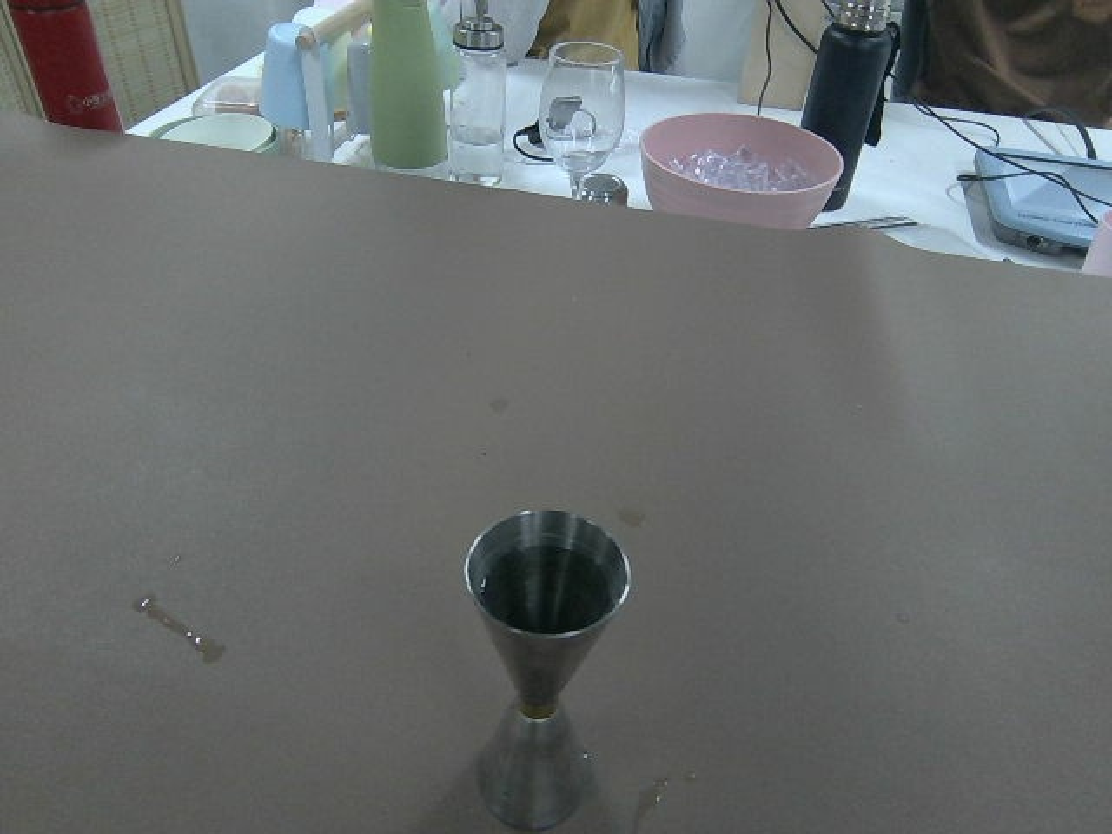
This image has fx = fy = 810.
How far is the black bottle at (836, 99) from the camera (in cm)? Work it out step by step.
Real size ≈ 6.8 cm
Opposite edges: (809, 93), (873, 109)
Size in the image = √((873 − 809)² + (109 − 93)²) = 66 px
Distance from the camera = focal length × real size ÷ size in the image = 810 × 6.8 ÷ 66 = 83.5 cm
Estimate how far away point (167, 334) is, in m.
0.503
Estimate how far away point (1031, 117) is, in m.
1.254
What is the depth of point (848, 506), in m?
0.418
